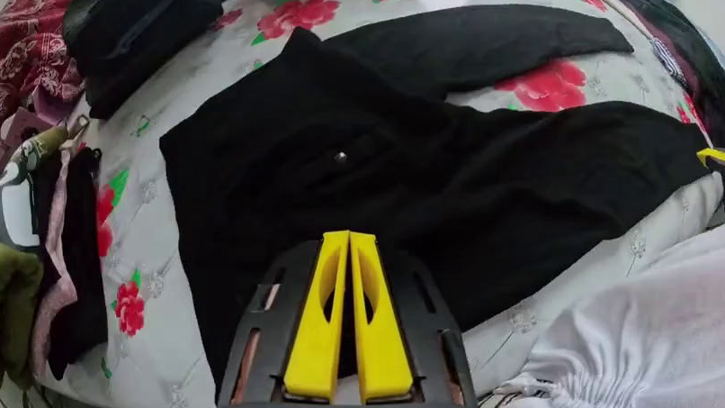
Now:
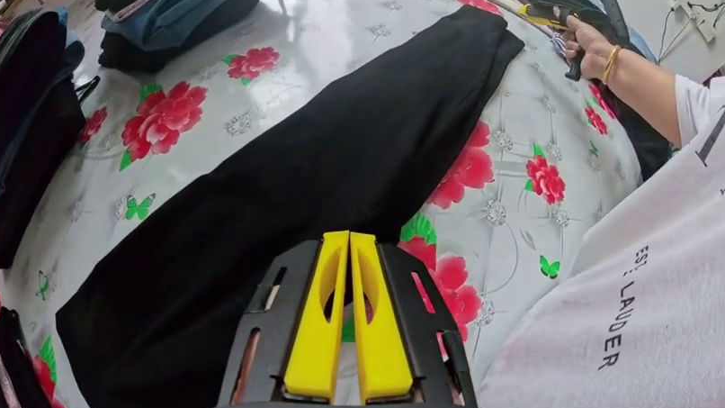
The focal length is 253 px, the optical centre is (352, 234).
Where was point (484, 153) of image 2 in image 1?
[578, 92]
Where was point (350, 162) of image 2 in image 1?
[460, 60]
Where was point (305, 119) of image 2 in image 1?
[425, 28]
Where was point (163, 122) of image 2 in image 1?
[298, 18]
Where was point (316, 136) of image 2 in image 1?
[433, 39]
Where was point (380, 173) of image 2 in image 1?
[485, 73]
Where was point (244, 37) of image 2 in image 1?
out of view
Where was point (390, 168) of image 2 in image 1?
[494, 73]
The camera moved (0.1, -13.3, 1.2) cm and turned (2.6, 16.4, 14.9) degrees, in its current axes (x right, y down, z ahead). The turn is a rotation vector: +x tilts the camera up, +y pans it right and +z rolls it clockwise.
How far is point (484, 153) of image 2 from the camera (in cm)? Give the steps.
In image 1: (578, 92)
Lens distortion: too large to triangulate
Depth by eye ~ 28.0 cm
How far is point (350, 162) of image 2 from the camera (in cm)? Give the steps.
In image 1: (460, 60)
Lens distortion: too large to triangulate
Depth by eye ~ 25.5 cm
